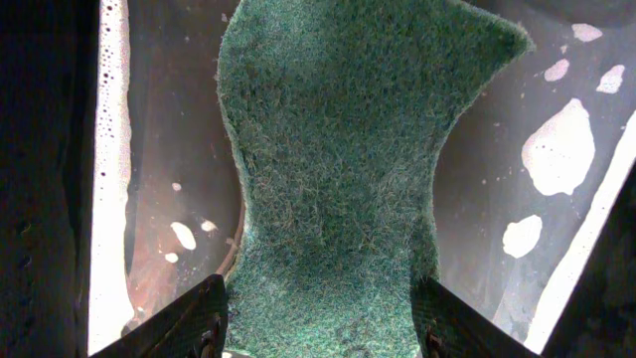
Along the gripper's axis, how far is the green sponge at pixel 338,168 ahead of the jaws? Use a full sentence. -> The forward offset of the green sponge at pixel 338,168 from the gripper's fingertips along the tool axis is 0.8cm.
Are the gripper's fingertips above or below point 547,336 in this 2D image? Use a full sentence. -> In the 2D image, the gripper's fingertips are above point 547,336.
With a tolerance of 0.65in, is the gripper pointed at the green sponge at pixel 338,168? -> nope
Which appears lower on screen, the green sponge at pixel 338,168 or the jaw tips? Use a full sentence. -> In the picture, the jaw tips appear lower than the green sponge at pixel 338,168.
